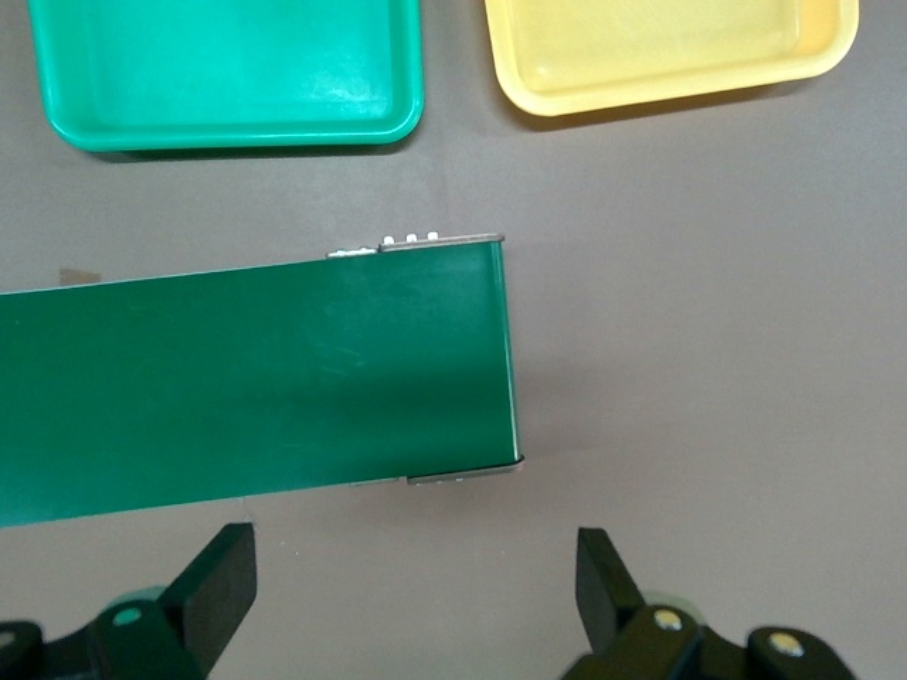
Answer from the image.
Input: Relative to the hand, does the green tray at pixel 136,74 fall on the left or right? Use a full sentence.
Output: To bring the tool in line with the green tray at pixel 136,74, nudge it left.
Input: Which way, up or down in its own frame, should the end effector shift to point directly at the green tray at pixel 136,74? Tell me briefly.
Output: It's up in the gripper's frame.
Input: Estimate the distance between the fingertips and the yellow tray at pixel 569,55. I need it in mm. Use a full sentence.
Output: From the end effector fingertips to the yellow tray at pixel 569,55 it is 374 millimetres.
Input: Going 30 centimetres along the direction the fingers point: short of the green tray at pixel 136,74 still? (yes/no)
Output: no
